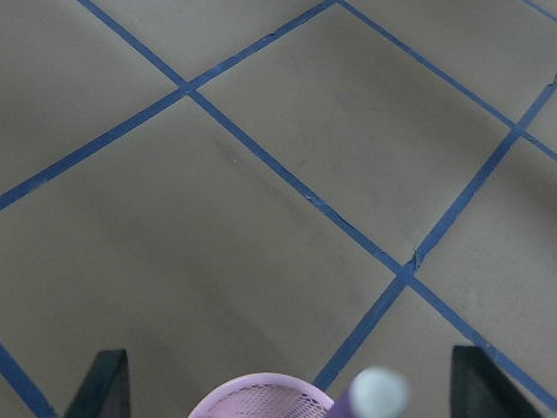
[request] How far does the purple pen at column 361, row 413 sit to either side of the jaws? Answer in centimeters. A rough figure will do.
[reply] right 3
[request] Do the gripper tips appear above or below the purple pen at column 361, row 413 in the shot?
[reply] above
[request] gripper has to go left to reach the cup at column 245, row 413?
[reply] yes
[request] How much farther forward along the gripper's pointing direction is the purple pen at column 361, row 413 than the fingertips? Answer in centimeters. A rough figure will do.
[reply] 2
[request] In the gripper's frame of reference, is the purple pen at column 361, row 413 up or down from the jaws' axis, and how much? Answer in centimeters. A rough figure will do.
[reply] down 3
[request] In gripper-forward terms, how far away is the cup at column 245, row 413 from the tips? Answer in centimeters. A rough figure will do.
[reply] 10
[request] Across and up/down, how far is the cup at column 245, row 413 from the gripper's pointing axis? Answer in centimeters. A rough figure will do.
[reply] left 1 and down 8
